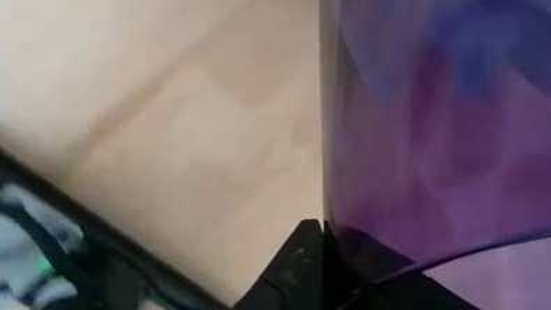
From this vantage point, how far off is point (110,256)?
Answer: approximately 0.281 m
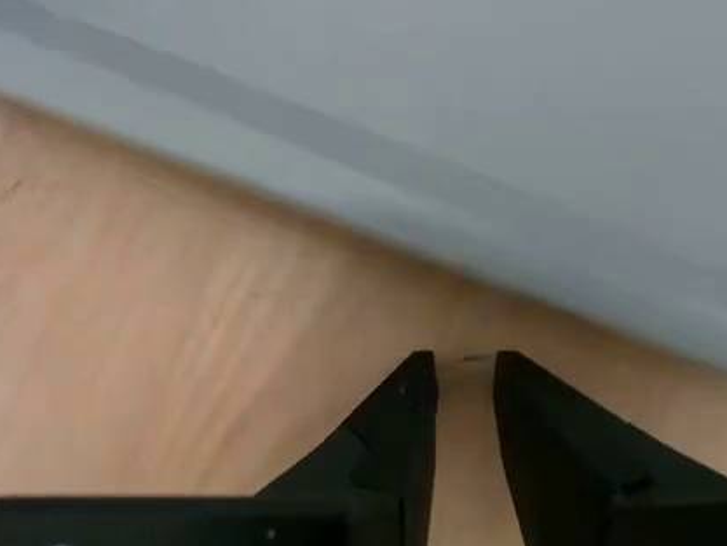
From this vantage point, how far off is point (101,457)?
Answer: approximately 0.109 m
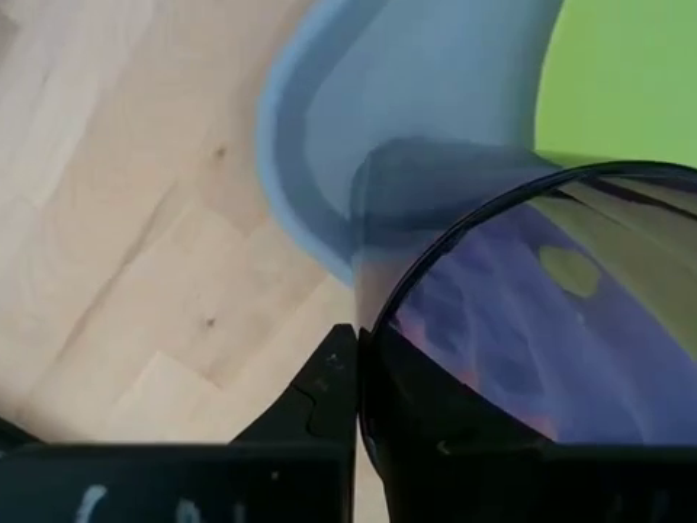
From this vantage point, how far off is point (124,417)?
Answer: approximately 0.294 m
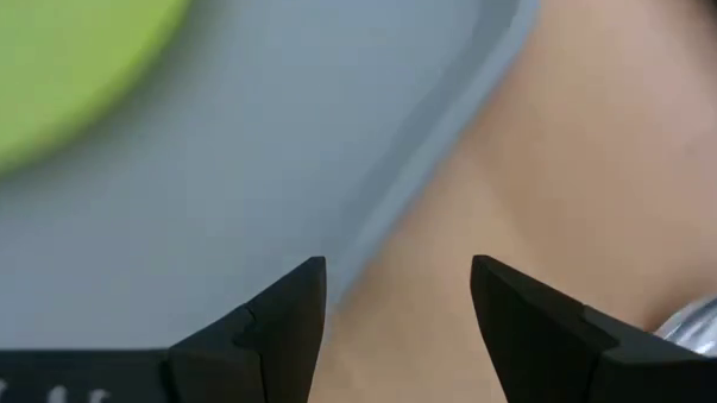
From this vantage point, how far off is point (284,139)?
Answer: approximately 0.173 m
